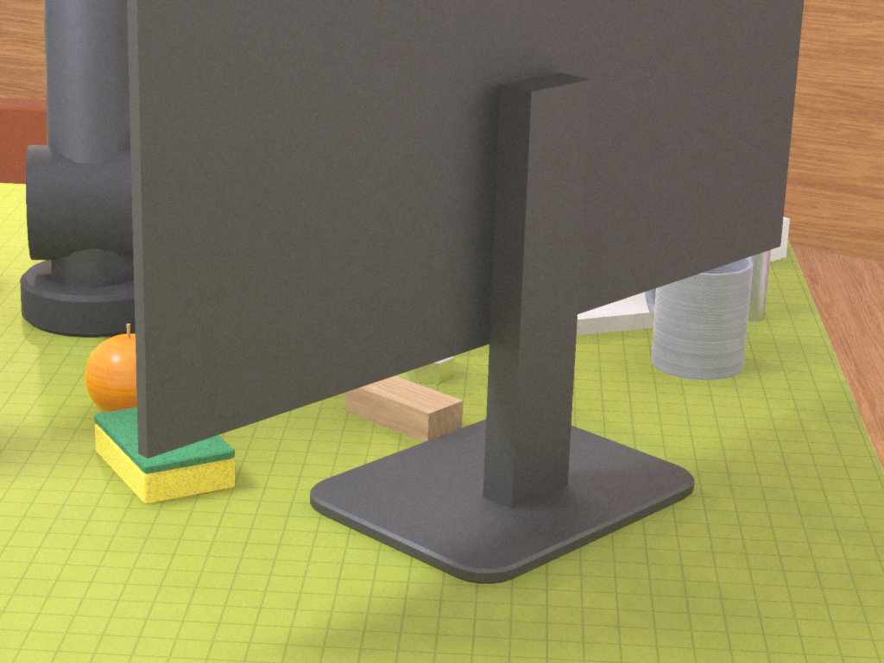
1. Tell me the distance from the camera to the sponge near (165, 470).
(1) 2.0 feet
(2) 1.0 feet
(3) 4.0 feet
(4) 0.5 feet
3
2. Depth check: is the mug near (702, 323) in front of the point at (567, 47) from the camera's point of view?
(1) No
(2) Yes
1
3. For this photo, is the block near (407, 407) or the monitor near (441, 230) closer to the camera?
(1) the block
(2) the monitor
2
